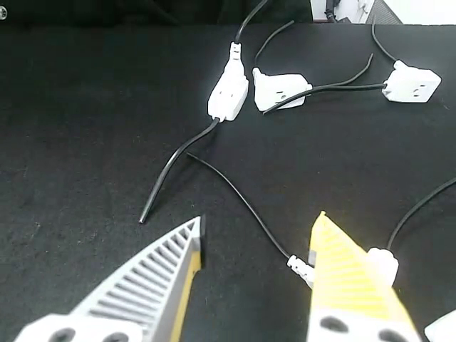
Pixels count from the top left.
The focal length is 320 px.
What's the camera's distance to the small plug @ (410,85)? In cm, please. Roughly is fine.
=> 32 centimetres
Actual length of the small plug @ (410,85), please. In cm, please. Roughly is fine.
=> 5 centimetres
